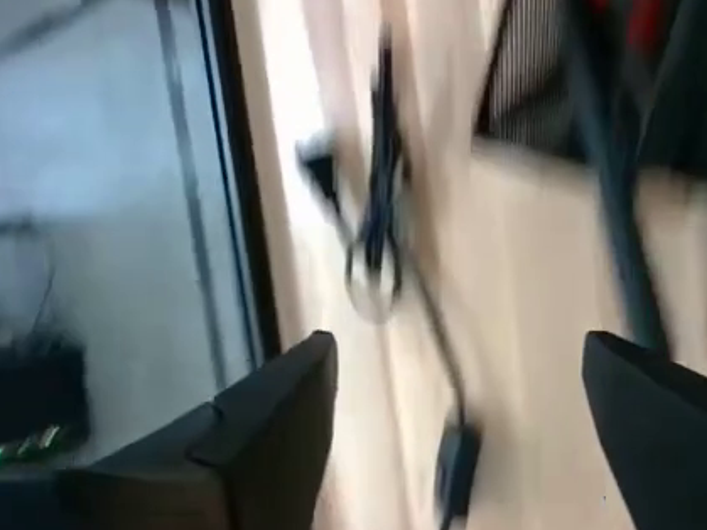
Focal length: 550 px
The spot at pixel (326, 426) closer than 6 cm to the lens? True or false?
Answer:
False
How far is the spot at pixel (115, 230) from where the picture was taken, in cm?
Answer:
240.1 cm
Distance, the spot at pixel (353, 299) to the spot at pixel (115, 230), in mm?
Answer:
2279 mm
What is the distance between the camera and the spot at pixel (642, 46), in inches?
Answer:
6.3 in
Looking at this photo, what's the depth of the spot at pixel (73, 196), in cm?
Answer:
259.9 cm
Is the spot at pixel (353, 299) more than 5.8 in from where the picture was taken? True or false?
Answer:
True
